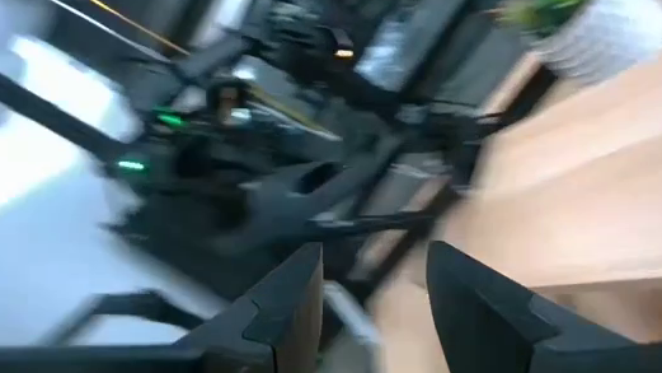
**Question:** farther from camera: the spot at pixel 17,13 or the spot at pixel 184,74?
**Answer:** The spot at pixel 17,13.

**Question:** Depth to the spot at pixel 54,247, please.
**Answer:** 287.2 cm.

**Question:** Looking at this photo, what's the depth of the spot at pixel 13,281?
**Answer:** 271.5 cm.

